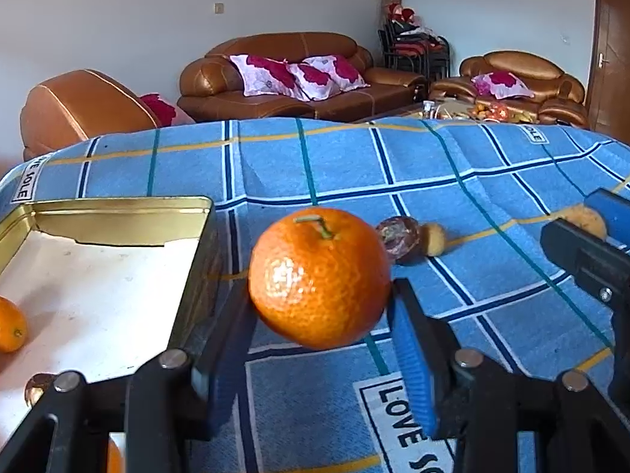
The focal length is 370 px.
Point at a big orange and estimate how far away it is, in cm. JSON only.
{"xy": [320, 276], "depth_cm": 9.8}
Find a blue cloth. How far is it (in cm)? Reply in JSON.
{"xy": [451, 175], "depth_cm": 37.0}
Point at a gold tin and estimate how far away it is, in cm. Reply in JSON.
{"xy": [115, 208], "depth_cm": 26.7}
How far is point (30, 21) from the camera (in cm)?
152.0
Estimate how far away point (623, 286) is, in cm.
8.3
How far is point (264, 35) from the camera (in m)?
2.77
